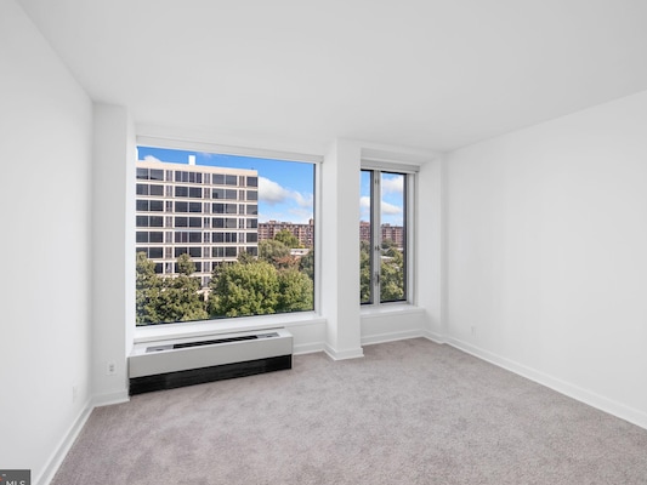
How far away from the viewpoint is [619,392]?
2.53 meters

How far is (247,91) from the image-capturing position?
2563mm

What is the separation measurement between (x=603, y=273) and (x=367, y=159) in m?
2.78

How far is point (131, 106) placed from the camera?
286 cm

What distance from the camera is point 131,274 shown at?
3.21 metres

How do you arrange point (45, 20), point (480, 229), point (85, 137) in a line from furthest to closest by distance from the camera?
point (480, 229), point (85, 137), point (45, 20)

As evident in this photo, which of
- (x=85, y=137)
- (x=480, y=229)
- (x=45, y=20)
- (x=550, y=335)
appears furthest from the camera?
(x=480, y=229)

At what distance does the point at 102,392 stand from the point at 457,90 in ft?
12.4

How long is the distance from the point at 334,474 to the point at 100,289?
7.73ft

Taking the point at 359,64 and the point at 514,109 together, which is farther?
the point at 514,109

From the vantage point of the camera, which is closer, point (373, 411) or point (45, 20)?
point (45, 20)

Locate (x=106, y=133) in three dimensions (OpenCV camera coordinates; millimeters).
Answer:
(-1832, -925, 2814)

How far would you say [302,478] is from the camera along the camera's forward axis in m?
1.93

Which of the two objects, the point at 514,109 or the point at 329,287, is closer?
the point at 514,109

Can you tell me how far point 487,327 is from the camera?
3747 millimetres

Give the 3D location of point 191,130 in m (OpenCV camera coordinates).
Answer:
(-1.37, -1.18, 3.44)

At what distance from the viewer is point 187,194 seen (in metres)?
3.83

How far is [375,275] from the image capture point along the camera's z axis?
4645 millimetres

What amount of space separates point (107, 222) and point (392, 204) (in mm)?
3464

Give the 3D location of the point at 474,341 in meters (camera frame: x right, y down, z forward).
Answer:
(1.86, 1.21, 3.94)

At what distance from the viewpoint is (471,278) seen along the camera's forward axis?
13.1 feet

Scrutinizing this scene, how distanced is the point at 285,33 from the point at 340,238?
2.32m

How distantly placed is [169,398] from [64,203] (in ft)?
5.95
